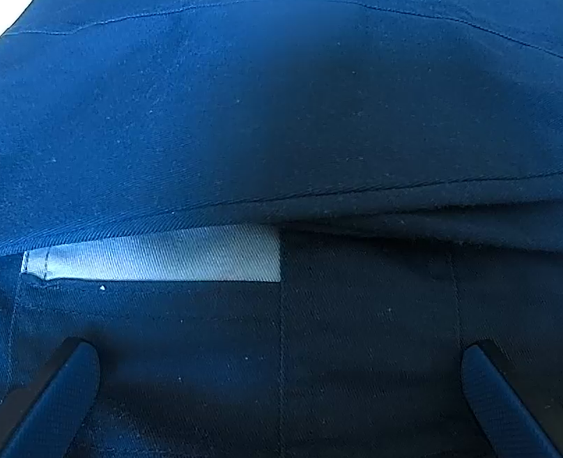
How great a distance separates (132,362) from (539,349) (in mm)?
109

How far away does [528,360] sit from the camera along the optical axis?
9.6 centimetres

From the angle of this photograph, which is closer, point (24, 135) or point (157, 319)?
point (157, 319)

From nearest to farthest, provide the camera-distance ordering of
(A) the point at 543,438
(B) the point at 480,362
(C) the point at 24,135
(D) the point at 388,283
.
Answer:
(A) the point at 543,438 < (B) the point at 480,362 < (D) the point at 388,283 < (C) the point at 24,135

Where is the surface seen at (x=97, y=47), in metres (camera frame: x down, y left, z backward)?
(-0.076, 0.077, -0.156)

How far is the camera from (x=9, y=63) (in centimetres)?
15.5

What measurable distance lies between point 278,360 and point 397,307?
0.111 ft

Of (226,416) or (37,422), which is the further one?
(226,416)

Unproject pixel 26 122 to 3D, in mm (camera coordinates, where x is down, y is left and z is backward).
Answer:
(-40, 96, -138)

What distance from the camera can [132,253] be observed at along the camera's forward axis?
118 millimetres

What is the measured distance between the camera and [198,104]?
0.424 feet

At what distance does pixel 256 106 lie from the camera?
4.97 inches

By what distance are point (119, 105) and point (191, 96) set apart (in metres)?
0.03

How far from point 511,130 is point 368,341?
0.246ft

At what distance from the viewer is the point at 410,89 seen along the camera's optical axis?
0.414 feet

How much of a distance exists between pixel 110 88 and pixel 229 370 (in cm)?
10.7

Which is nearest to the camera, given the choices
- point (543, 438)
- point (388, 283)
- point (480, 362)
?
point (543, 438)

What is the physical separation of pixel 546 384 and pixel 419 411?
0.121 ft

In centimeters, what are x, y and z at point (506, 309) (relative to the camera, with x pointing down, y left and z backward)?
(2.2, -6.1, -10.4)

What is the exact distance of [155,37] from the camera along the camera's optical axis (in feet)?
0.51

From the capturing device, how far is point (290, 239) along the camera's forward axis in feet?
0.39

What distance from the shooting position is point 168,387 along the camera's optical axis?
100 mm
